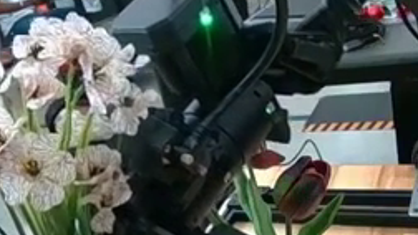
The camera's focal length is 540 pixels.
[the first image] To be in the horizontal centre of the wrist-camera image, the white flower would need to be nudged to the right.
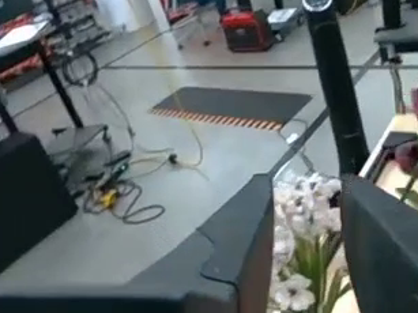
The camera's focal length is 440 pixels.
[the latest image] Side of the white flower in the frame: right.
